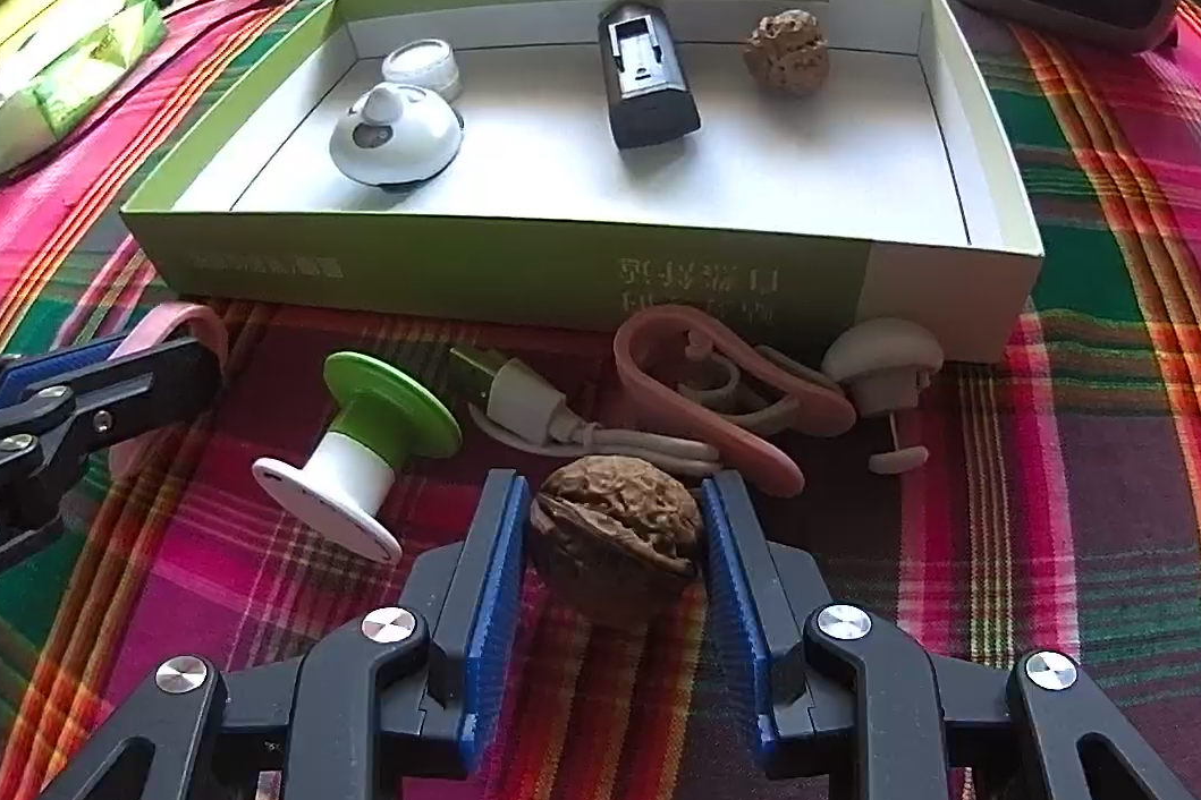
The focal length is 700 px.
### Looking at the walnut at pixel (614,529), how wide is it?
approximately 0.029 m

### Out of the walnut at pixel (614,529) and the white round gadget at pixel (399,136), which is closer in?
the walnut

